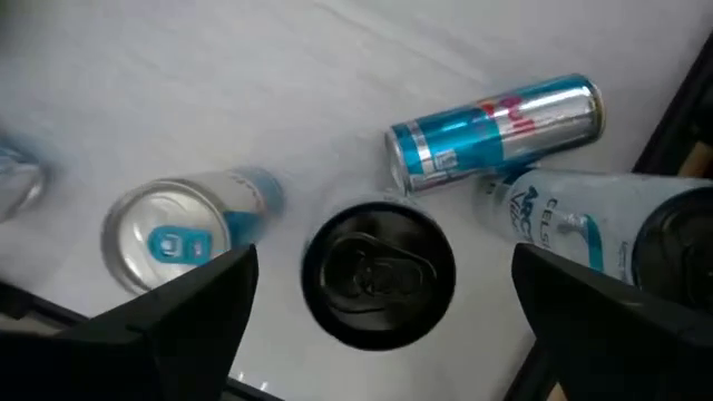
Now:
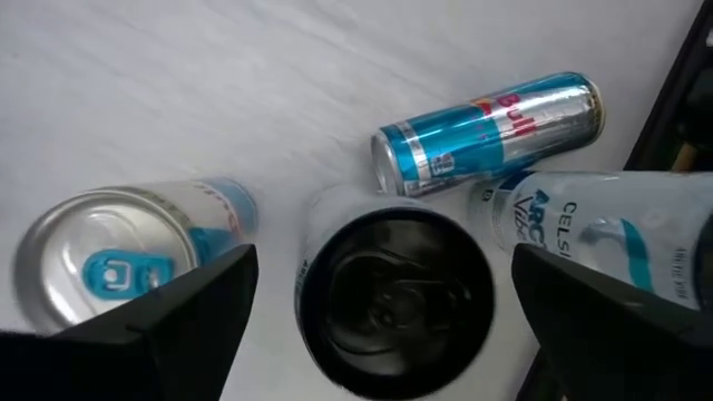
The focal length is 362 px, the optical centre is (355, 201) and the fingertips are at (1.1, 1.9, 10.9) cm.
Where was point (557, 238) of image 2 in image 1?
[540, 231]
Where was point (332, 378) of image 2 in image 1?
[325, 328]
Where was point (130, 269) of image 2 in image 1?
[180, 241]
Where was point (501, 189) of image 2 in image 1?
[503, 184]
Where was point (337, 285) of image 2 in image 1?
[330, 260]
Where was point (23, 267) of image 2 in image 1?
[107, 238]
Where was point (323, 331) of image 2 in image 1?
[321, 292]
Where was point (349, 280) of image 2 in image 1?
[339, 256]
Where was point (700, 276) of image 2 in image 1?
[636, 266]
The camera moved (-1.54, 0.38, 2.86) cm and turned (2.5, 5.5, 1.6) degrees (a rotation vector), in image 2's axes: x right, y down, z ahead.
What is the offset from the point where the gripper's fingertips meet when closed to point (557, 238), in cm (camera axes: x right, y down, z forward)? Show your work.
Same point in image 1: (540, 231)
Lens distortion: small
Corrected for the turn = (540, 231) rotated by (-2.5, -5.5, -1.6) degrees = (500, 241)
Parallax in x = 500 - 557 = -57 px
Pixels from centre = 500 - 355 = 145 px
Depth = (focal length · move right - pixels from centre · move ahead) / parallax = (362 · (-1.54) - 145 · 2.86) / (-57) = (-557.48 - 414.7) / (-57) = -972.18 / (-57) = 17.1 cm
Right of the camera = (x - centre x) · depth / focal length = (557 - 355) · 17.1 / 362 = 9.5 cm
Down from the camera = (y - centre y) · depth / focal length = (238 - 201) · 17.1 / 362 = 1.7 cm
From the fingertips = (right, down, depth) - fingertips = (9.5, 1.7, 17.1) - (1.1, 1.9, 10.9) = (8.4, -0.2, 6.2) cm
If I closed now, would that point be between the fingertips? no
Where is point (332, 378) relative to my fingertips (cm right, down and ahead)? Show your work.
Same point in image 1: (325, 328)
Lens distortion: small
Corrected for the turn = (325, 328) rotated by (-2.5, -5.5, -1.6) degrees = (293, 349)
Parallax in x = 293 - 332 = -39 px
Pixels from centre = 293 - 355 = -62 px
Depth = (focal length · move right - pixels from centre · move ahead) / parallax = (362 · (-1.54) - (-62) · 2.86) / (-39) = (-557.48 - (-177.32)) / (-39) = -380.16 / (-39) = 9.7 cm
Right of the camera = (x - centre x) · depth / focal length = (332 - 355) · 9.7 / 362 = -0.6 cm
Down from the camera = (y - centre y) · depth / focal length = (378 - 201) · 9.7 / 362 = 4.7 cm
From the fingertips = (right, down, depth) - fingertips = (-0.6, 4.7, 9.7) - (1.1, 1.9, 10.9) = (-1.7, 2.8, -1.2) cm
If I closed now, would that point be between the fingertips? no
